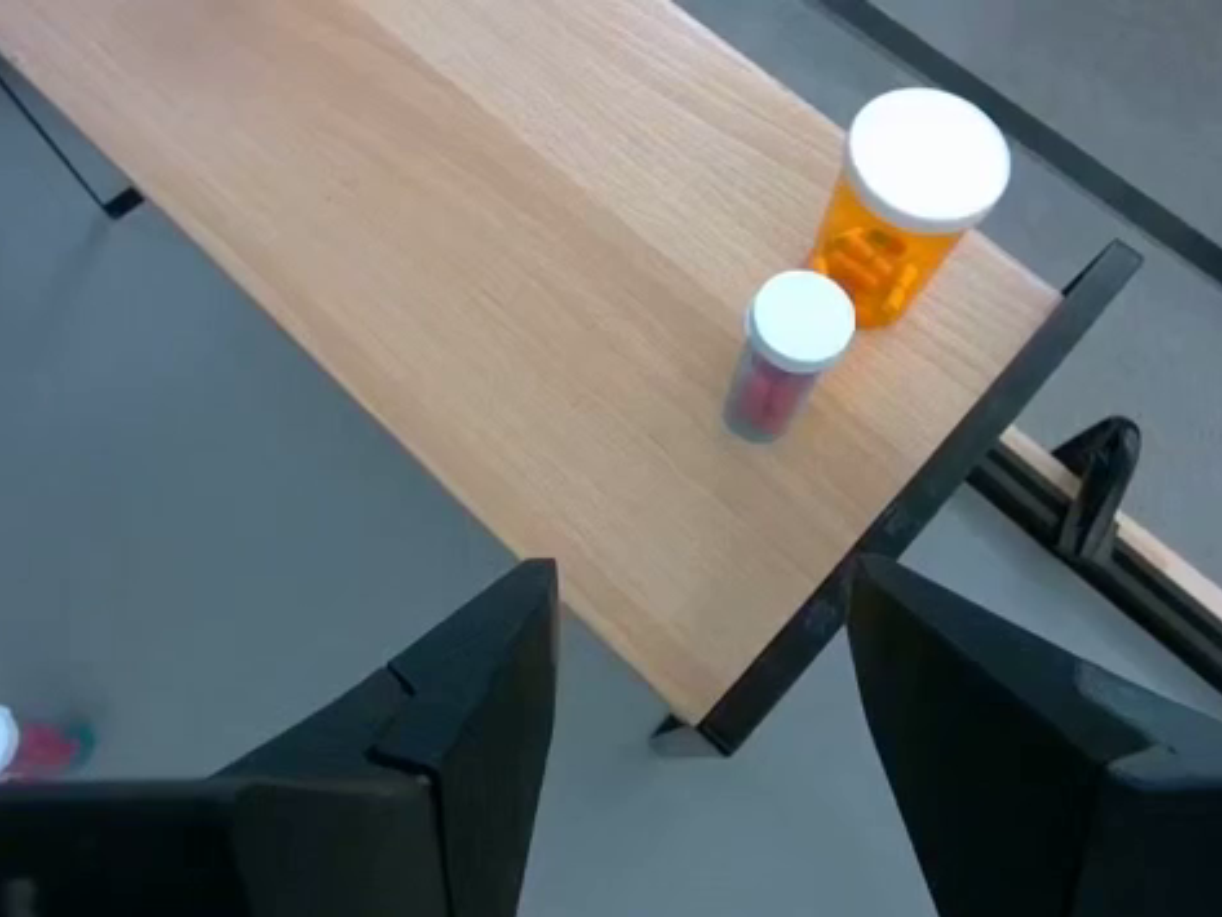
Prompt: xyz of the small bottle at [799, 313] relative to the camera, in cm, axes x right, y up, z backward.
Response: [4.0, 3.8, -21.3]

